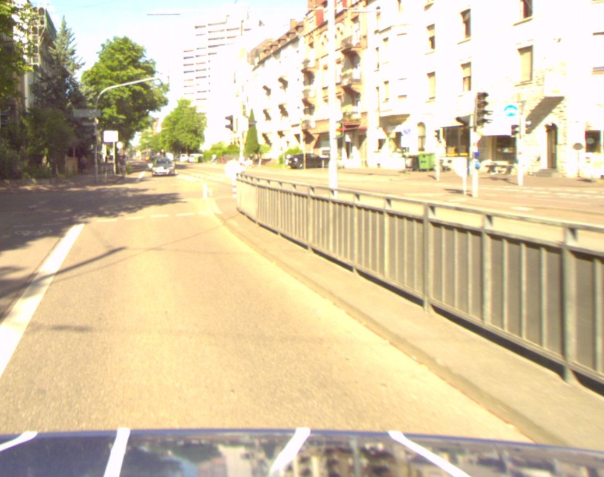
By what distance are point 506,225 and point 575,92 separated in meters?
21.2

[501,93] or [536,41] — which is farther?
[501,93]

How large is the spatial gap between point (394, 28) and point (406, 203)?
3016cm

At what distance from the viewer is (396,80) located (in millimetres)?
44421

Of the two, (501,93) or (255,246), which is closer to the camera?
(255,246)

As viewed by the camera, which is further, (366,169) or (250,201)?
(366,169)

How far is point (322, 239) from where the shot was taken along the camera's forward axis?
291 inches

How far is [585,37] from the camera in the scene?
1219 inches

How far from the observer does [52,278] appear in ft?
22.5

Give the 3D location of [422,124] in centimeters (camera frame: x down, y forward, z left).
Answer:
(-872, 4413, -816)

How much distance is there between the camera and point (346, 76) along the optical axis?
5319cm

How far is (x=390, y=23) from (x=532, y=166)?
55.9 ft

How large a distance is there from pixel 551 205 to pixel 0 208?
16.1m

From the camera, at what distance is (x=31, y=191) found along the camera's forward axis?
72.0ft

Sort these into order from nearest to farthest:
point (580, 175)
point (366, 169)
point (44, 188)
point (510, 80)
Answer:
point (44, 188)
point (580, 175)
point (510, 80)
point (366, 169)

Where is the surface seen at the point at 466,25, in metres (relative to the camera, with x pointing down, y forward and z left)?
(-14.05, 38.53, -9.97)

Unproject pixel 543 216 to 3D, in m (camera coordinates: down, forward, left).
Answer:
(-0.64, 15.00, -5.19)

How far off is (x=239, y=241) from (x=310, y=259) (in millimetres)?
2175

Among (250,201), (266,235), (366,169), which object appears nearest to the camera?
(266,235)

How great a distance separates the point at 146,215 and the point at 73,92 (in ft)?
95.2

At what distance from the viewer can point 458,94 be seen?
39.5 meters

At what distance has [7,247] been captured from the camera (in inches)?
364

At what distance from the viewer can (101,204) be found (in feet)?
56.2
